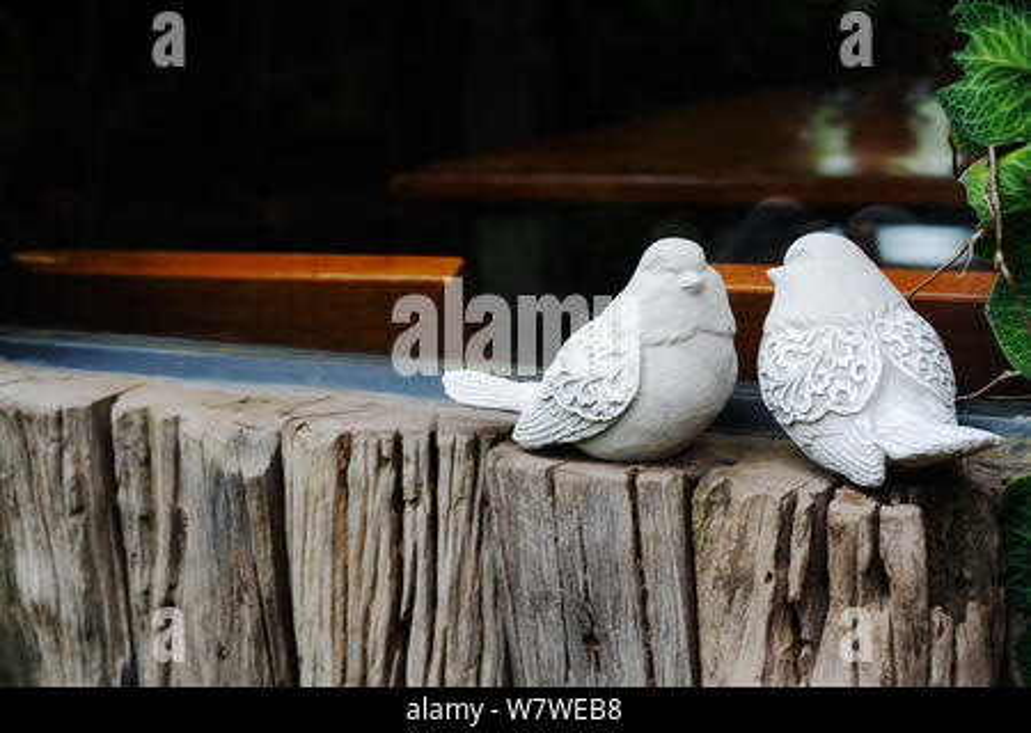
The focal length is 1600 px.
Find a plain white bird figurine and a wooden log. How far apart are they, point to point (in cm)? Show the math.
Plain white bird figurine: pixel (628, 367), depth ≈ 69.6 cm
Wooden log: pixel (853, 585), depth ≈ 67.9 cm
Difference in the image plane ≈ 13.2 cm
Depth difference = 69.6 - 67.9 = 1.7 cm
Distance = sqrt(difference in the image plane^2 + depth difference^2) = sqrt(13.2^2 + 1.7^2) = 13.3 cm
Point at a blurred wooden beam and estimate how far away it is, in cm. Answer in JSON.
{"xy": [227, 296], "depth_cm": 87.8}
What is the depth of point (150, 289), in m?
0.896
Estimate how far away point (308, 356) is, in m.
0.844
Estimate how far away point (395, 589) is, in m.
0.774
